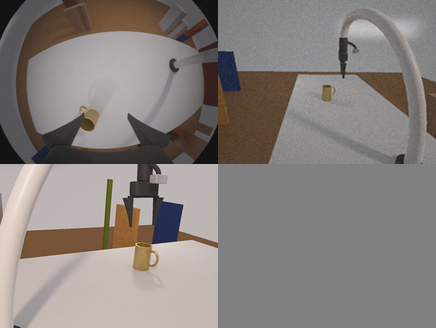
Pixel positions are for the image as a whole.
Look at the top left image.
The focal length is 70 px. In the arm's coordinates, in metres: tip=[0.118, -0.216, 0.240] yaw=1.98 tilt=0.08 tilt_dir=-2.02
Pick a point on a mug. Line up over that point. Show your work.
Mug: at (87, 122)
Spot straight below the gripper: (108, 98)
Offset right in the picture ≈ -0.093 m
Offset up in the picture ≈ -0.110 m
Picture right, in the arm's axes = (cos(yaw), sin(yaw)) = (cos(1.98), sin(1.98)) = (-0.398, 0.917)
Picture up, in the arm's axes = (-sin(yaw), cos(yaw)) = (-0.917, -0.398)
Move = offset right × picture right + offset up × picture up = -0.093 × (-0.398, 0.917) + (-0.110) × (-0.917, -0.398) = (0.138, -0.042) m
Goal = tip + move = (0.118, -0.216) + (0.138, -0.042) = (0.256, -0.258) m
Length of the move = √(0.138² + (-0.042)²) = 0.144 m
Lined up before moving (within 0.02 m)? 0.144 ≥ 0.02, so no
